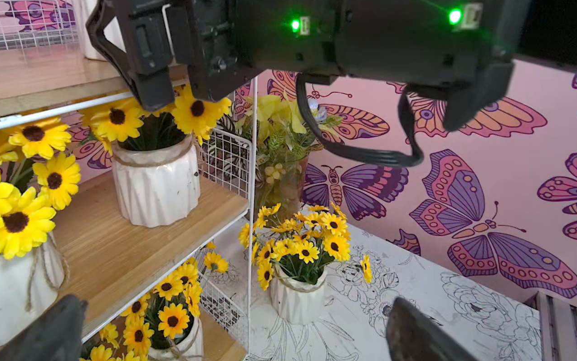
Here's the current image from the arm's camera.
Question: From the camera, how far is the pot near [175, 360]? Reply in plain English.
Answer: About 38.3 cm from the camera.

Question: distance from camera to the point at [445, 298]? Reply in plain English.
Answer: I'd estimate 62.5 cm.

Question: i need the depth for the point at [452, 157]
Reply in plain English.
Answer: Looks like 63.4 cm.

Question: How far from the camera would you say the point at [556, 205] is? Reply in plain English.
Answer: Roughly 58.8 cm from the viewpoint.

Question: what is distance of the point at [269, 242] to the camera
Reply in plain English.
Answer: The camera is 50.2 cm from the point at [269, 242].

Question: How far does the point at [56, 74] lie from the point of view of this shot? Reply in plain English.
Answer: About 17.2 cm from the camera.

Question: Is the point at [508, 188] nearer the camera than the point at [190, 178] is? True or false?
Answer: False

